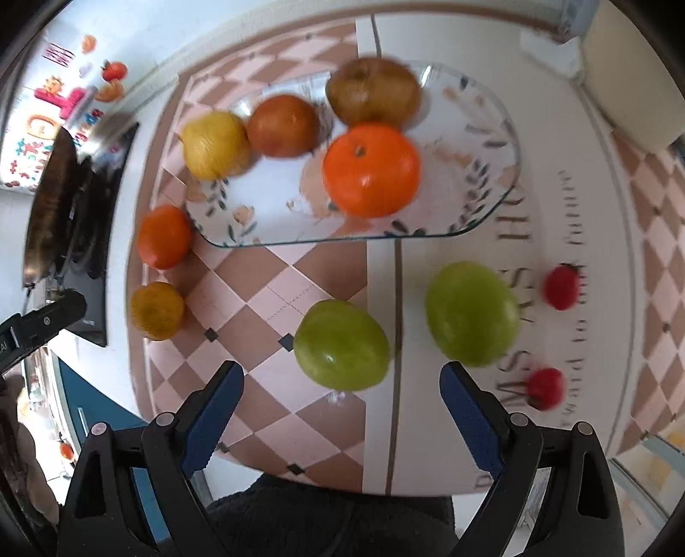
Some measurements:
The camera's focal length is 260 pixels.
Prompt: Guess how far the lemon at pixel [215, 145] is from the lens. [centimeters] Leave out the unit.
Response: 16.0

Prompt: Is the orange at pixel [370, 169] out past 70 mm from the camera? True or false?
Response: True

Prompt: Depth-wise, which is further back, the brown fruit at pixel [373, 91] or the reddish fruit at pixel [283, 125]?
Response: reddish fruit

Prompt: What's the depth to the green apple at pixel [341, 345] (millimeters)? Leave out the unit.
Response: 142

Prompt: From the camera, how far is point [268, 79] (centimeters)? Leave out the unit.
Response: 22.5

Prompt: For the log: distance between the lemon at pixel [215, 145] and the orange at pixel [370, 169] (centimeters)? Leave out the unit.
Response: 12.1

